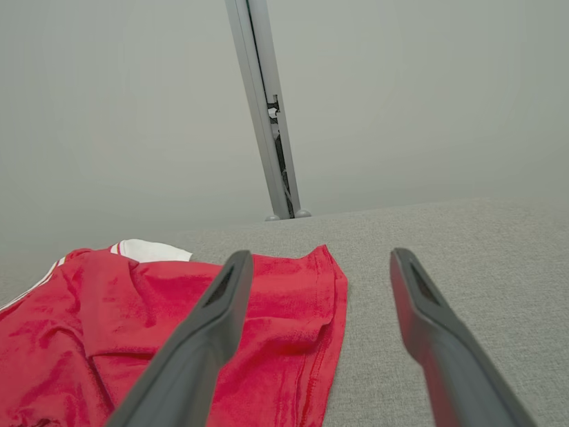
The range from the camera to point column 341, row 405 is 22.9 cm.
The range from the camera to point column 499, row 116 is 64.1 cm.
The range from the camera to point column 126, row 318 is 29.9 cm.
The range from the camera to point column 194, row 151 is 74.0 cm.
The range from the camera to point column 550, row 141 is 64.9 cm.
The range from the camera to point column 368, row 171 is 73.4 cm.
